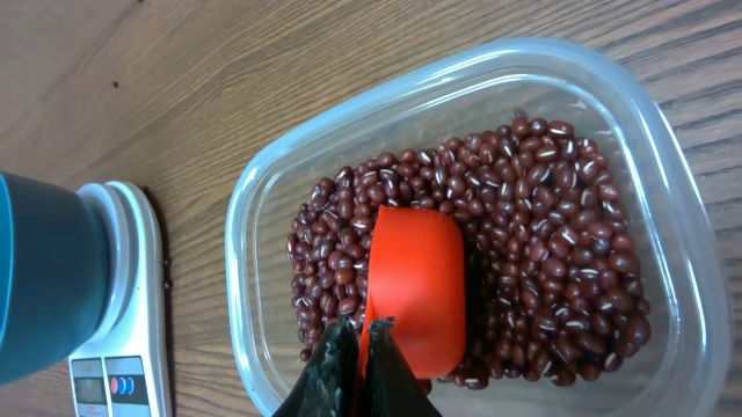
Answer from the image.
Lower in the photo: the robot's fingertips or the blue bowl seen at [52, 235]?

the robot's fingertips

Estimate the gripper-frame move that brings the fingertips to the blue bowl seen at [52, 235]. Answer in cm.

left by 22.3 cm; down by 5.7 cm; forward by 15.7 cm

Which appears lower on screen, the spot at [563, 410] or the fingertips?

the spot at [563, 410]

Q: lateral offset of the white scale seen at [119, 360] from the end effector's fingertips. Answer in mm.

left by 210 mm

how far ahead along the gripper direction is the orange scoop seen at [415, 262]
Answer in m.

about 0.030 m

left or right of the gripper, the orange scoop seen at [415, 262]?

right

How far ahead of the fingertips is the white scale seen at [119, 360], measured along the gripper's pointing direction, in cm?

about 15.9 cm

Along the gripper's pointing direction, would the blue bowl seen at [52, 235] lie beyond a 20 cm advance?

no

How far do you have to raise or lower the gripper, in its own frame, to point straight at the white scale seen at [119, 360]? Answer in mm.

down by 178 mm

